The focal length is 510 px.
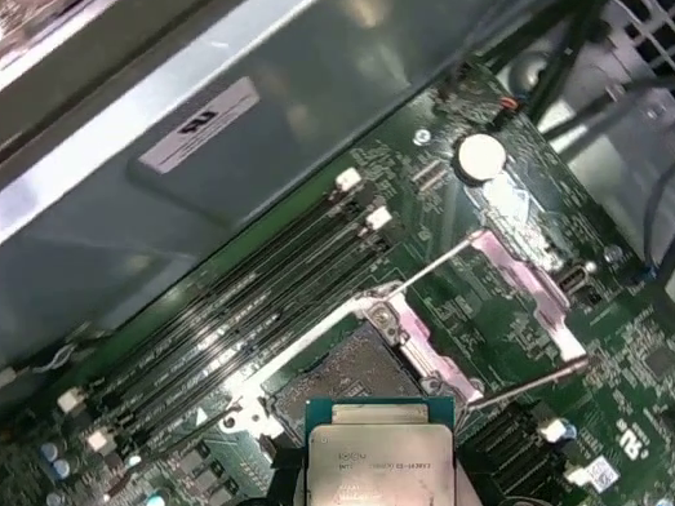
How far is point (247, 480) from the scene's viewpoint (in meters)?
0.224

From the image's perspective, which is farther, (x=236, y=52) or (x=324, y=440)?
(x=324, y=440)

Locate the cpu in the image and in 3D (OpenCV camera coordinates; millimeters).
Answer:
[381, 475], at (13, 65, 146)

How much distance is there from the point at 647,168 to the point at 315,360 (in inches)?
7.22

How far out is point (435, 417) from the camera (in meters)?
0.154

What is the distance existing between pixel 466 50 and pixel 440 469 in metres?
0.174

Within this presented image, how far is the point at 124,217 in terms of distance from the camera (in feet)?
0.440

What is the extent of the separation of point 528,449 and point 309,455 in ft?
0.390

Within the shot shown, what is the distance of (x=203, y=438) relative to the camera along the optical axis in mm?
226

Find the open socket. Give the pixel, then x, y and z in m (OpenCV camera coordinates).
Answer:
(342,376), at (0.002, 0.054, 0.223)

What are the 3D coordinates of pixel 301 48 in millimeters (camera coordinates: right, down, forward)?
(-8, -44, 113)

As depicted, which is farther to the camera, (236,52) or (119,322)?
(119,322)

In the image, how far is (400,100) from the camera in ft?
0.756

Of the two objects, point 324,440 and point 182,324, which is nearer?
point 324,440

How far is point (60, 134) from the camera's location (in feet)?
0.266

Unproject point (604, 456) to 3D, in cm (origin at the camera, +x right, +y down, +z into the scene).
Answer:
(12.1, 9.2, 22.3)

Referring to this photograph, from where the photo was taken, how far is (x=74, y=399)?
20.9 cm

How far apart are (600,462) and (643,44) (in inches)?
7.55

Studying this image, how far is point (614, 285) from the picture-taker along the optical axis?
0.747ft
